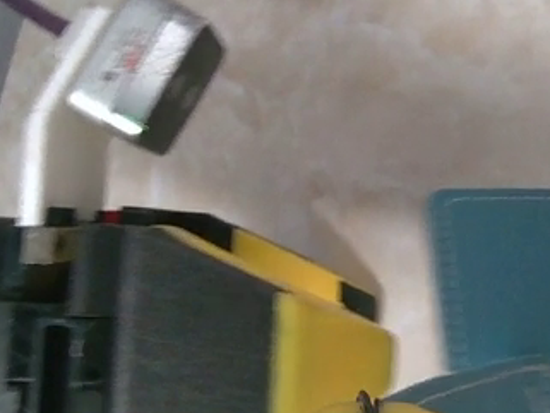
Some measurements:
the surface at <526, 168> depth from viewpoint ... 22.5cm
depth of the surface at <14, 244> ... 17.8cm
farther item, the surface at <50, 91> vs the surface at <319, 189> ... The surface at <319, 189>
